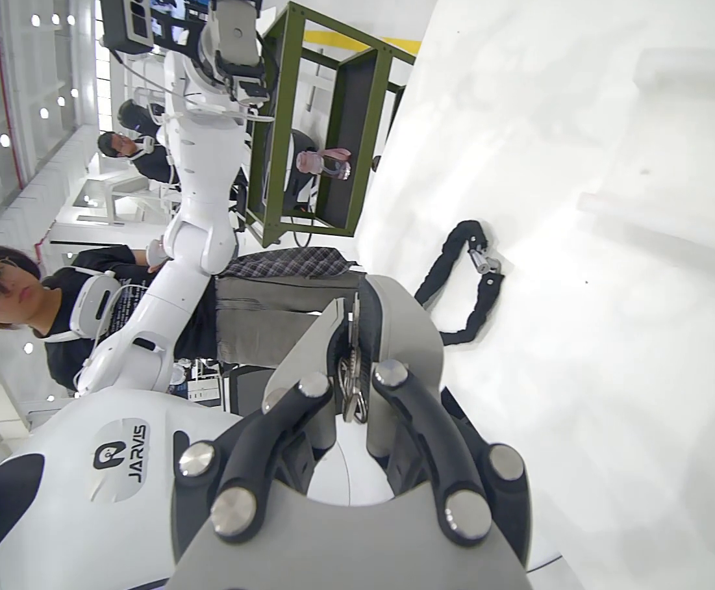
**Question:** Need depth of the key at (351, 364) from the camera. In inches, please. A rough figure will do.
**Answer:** roughly 4 in

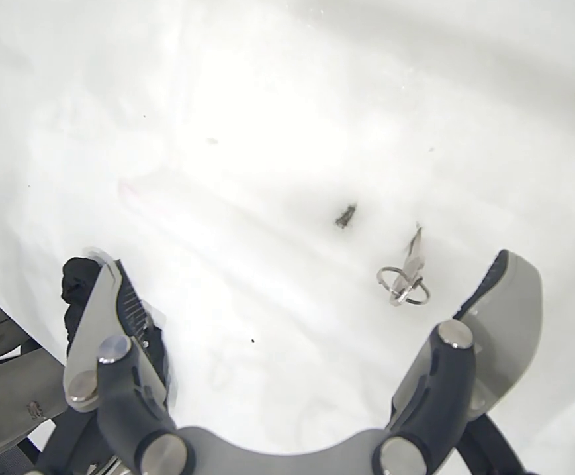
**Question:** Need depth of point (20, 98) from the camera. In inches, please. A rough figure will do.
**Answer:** roughly 11 in

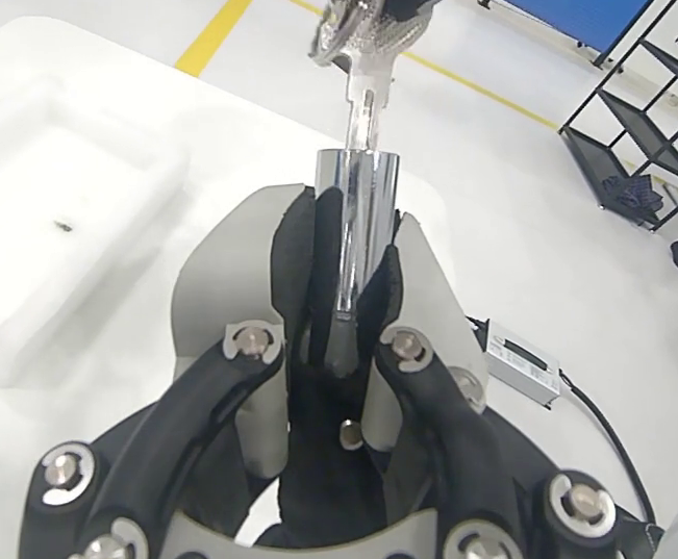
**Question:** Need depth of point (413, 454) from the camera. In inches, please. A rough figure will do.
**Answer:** roughly 3 in

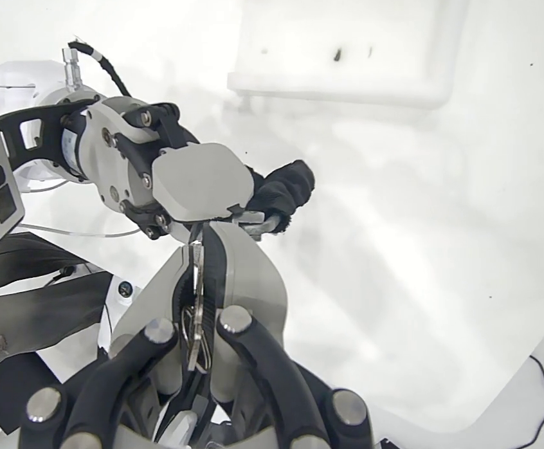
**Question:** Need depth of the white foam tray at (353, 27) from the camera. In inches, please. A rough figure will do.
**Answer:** roughly 16 in

